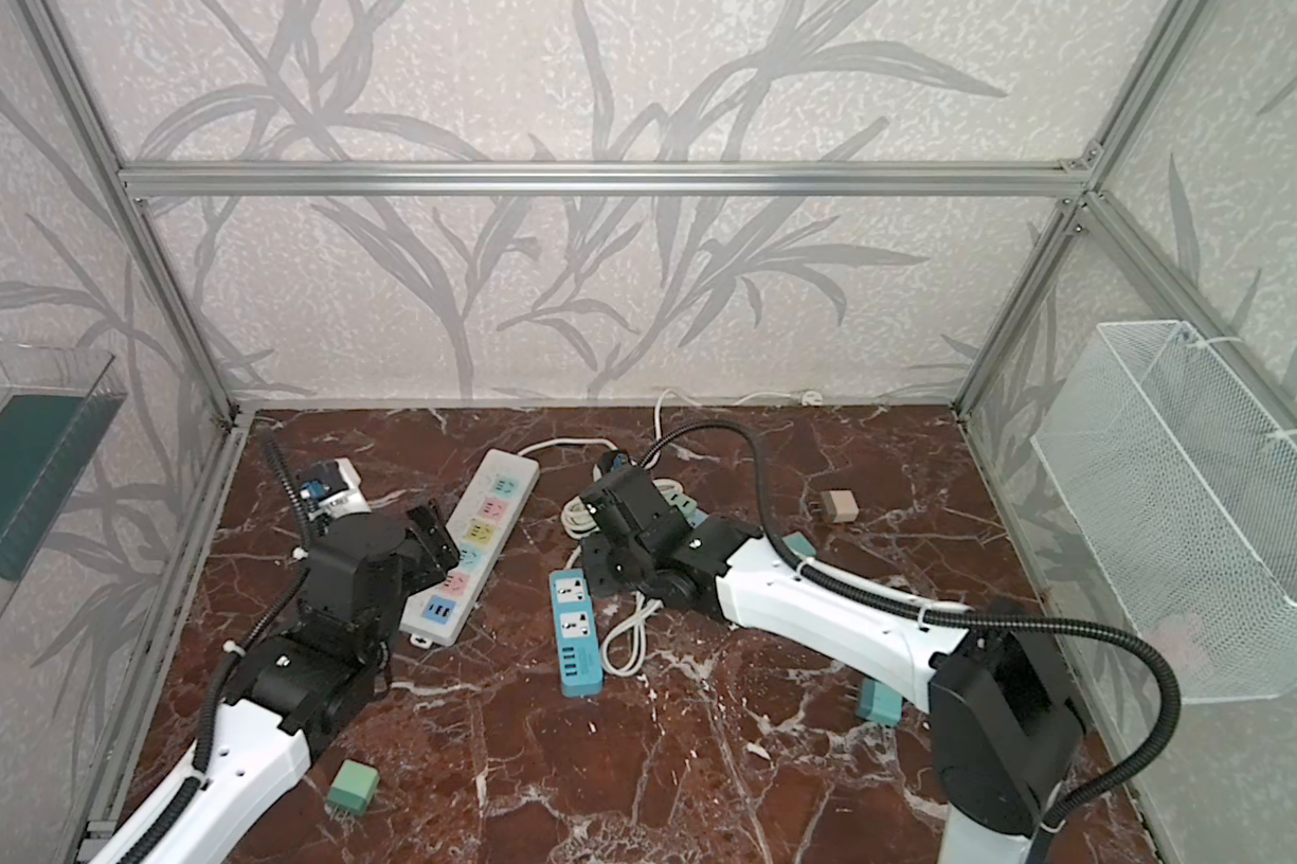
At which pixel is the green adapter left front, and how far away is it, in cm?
(354, 788), 84.7 cm
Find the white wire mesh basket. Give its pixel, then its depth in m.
(1265, 578), 0.617 m
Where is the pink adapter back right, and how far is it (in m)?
(841, 507), 1.097 m
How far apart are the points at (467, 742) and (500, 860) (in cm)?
13.3
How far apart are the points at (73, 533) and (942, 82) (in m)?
1.15
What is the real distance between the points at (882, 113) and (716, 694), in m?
0.73
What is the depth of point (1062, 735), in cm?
50.6
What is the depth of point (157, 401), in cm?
110.9
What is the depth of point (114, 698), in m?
0.99
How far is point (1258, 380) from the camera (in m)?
0.75
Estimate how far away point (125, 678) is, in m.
1.01
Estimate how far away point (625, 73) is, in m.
0.90
